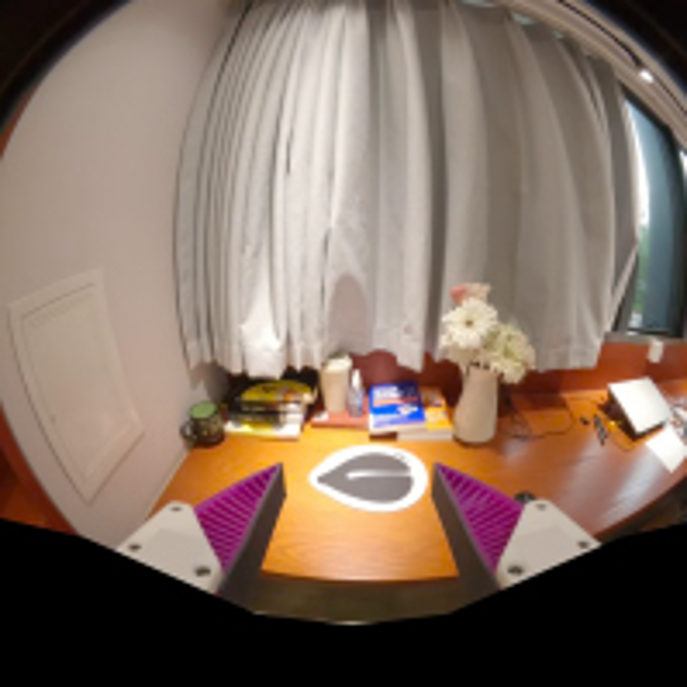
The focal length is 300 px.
The depth of the leaf-shaped mat at pixel (371, 481) exceeds that of the orange bench at pixel (295, 536) by 13 cm.
The depth of point (474, 229) is 64 cm.
The camera is separated from point (326, 543) by 47 cm.
The distance between the lens and point (188, 388) is 73 cm.
Point (233, 132) is at a depth of 56 cm.
